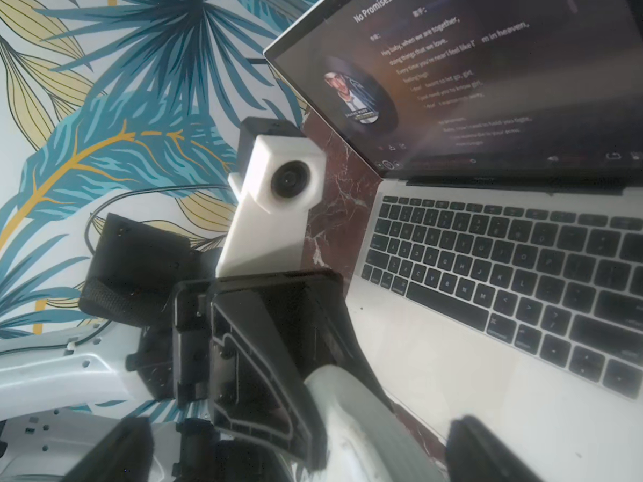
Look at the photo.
Question: How far is the silver laptop at column 513, row 412 in front of your fingers, counting only the gripper's forward direction?
Answer: 11.9 centimeters

Question: Relative to my fingertips, how far to the side is the white wireless mouse at column 370, row 458?
Answer: 2.1 centimeters to the right

Question: The silver laptop at column 513, row 412, relative to the gripper: left side or right side?
Answer: Right

Question: wrist view, how much up or down to line the jaws with the white wireless mouse at column 370, row 458?
Answer: 1.3 centimeters down

